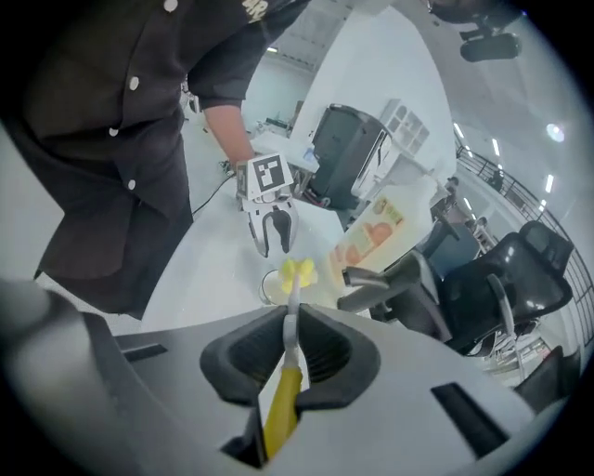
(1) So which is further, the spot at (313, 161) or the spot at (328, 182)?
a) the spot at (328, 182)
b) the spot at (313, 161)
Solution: a
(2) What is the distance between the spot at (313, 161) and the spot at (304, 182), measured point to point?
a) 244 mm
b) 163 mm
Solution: b
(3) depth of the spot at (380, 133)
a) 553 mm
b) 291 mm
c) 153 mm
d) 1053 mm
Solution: d
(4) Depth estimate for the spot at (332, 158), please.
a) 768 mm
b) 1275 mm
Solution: b
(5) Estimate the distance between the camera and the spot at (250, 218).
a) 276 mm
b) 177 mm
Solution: a
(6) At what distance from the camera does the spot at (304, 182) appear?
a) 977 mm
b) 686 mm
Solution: a
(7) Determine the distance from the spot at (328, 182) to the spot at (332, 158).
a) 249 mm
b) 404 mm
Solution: a
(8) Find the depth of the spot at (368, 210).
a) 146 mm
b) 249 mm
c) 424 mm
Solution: b
